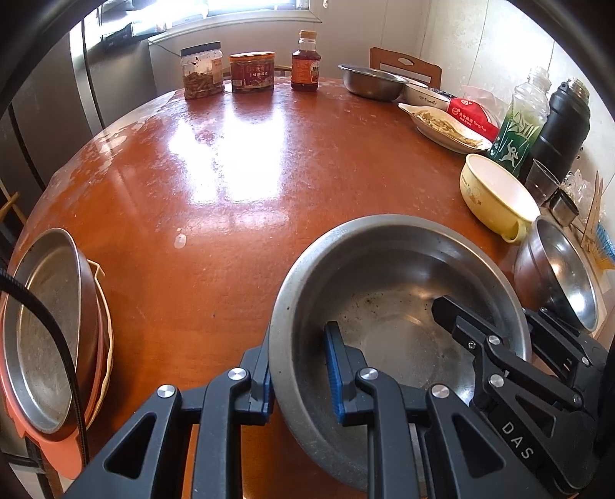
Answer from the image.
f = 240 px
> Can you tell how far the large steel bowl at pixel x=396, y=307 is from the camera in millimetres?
140
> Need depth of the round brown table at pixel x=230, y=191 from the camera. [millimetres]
196
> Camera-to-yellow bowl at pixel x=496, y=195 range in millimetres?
158
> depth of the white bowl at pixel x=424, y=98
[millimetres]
347
